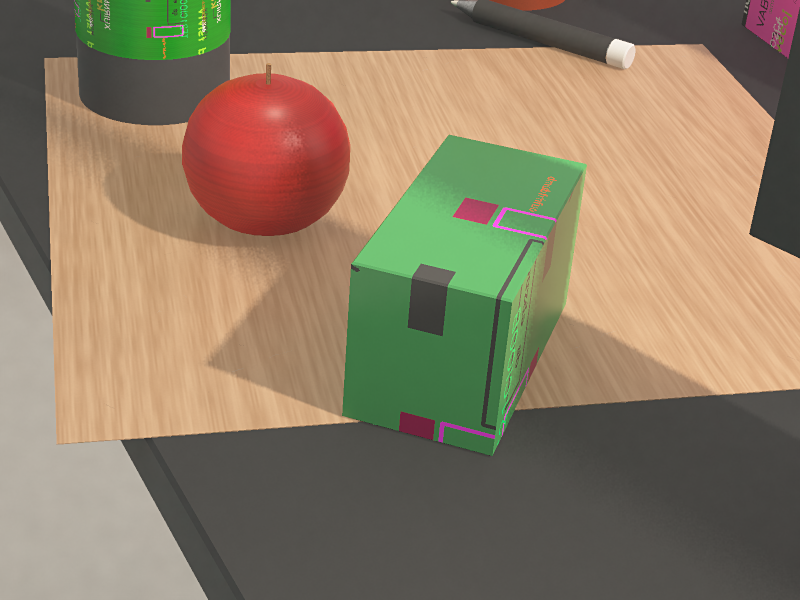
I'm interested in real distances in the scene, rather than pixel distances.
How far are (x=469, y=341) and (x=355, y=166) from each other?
25.6 cm

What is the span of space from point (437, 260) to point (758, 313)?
8.05 inches

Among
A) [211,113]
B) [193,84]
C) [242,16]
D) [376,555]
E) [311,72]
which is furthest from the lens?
[242,16]

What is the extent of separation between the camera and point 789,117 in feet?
1.928

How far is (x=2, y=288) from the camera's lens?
2113 mm

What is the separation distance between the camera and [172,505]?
0.590 meters

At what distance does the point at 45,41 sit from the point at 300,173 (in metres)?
0.306

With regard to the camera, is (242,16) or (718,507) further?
(242,16)

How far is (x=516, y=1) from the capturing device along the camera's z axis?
1.030 metres

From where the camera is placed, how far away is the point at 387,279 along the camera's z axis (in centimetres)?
58.4

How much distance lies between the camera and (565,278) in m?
0.691

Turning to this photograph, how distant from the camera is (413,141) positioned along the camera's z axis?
85.0 centimetres

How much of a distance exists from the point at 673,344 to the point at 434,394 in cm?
14.3

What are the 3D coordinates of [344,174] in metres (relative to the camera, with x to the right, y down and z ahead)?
(-0.027, -0.062, 0.731)

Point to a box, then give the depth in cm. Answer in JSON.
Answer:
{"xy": [461, 293], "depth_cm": 57.5}

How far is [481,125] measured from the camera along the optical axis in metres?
0.874

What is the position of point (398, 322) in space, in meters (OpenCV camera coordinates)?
(-0.001, 0.009, 0.592)

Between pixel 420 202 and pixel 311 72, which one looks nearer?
pixel 420 202
